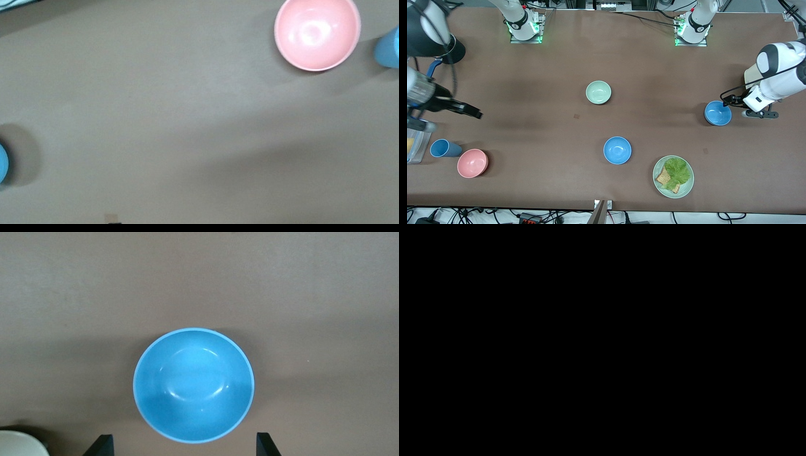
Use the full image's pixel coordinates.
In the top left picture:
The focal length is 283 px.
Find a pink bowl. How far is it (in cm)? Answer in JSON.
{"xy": [316, 27], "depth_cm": 49.3}
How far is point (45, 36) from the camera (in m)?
0.549
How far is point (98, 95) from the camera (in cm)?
55.5
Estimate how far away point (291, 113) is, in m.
0.528
